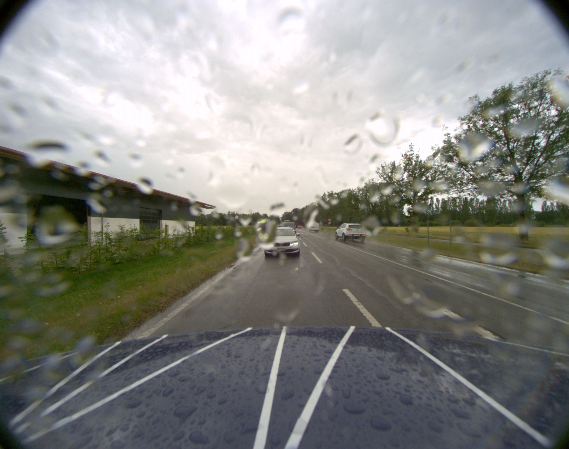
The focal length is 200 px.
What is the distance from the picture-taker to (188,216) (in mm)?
48617

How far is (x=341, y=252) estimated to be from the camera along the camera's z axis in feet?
36.5

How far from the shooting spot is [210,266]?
7.66 meters

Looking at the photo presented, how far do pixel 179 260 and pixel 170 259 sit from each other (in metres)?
0.49

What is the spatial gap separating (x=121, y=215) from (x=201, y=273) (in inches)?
1211

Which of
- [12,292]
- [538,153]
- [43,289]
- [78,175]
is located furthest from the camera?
[78,175]

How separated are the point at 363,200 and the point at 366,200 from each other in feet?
9.29

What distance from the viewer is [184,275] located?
6879mm

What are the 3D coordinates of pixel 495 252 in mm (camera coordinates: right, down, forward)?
(12178, 1490, 11611)

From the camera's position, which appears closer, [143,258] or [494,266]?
[494,266]

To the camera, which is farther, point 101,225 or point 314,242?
point 101,225

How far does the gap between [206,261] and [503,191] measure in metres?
21.1

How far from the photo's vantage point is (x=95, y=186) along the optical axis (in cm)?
2490

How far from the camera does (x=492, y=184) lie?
625 inches

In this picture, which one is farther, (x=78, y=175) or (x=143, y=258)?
(x=78, y=175)

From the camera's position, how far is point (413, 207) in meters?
28.4

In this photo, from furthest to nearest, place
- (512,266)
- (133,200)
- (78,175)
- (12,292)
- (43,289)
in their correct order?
(133,200)
(78,175)
(512,266)
(43,289)
(12,292)

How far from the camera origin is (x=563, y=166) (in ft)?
41.0

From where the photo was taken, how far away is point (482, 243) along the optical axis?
1693 cm

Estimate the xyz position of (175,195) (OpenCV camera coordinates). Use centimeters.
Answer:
(-1864, -537, 3377)

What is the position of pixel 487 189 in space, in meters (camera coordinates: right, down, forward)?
(16.56, -3.10, 16.40)

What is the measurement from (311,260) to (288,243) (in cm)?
135

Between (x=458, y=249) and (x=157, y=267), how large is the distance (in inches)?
704
